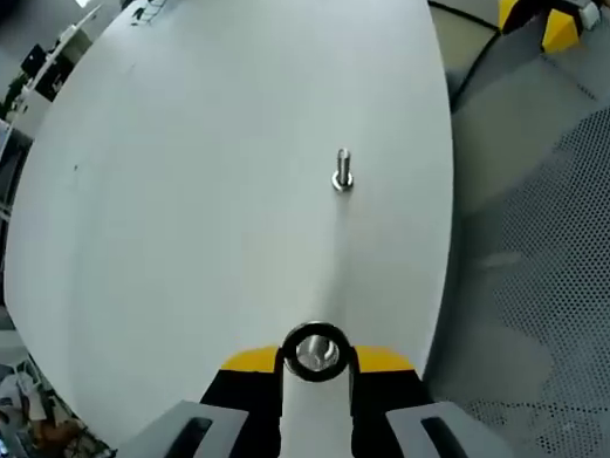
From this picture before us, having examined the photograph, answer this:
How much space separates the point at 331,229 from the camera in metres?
0.227

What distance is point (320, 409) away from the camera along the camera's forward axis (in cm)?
19.5

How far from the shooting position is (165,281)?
23.9 centimetres

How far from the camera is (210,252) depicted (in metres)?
0.238

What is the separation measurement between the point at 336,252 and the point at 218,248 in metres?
0.116

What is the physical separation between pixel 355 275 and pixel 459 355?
0.436ft

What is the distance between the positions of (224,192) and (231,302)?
11.2cm

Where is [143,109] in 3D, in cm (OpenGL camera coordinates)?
(-25.9, 19.3, -30.1)

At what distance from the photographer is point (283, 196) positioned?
0.239 meters

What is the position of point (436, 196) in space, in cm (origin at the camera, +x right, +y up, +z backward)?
(13.0, 3.3, -22.0)

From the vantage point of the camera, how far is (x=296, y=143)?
0.816ft

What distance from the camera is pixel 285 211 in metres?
0.236

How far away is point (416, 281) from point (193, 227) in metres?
0.229

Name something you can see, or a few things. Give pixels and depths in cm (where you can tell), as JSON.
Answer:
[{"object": "steel washer", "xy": [316, 353]}, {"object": "grey mesh chair", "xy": [578, 257]}, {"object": "white oval table", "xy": [190, 164], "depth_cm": 26.2}]

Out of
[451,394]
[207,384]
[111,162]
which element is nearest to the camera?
[451,394]

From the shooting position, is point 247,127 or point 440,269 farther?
point 247,127

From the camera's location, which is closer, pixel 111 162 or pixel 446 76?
pixel 446 76

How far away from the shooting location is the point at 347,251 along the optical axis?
0.727ft
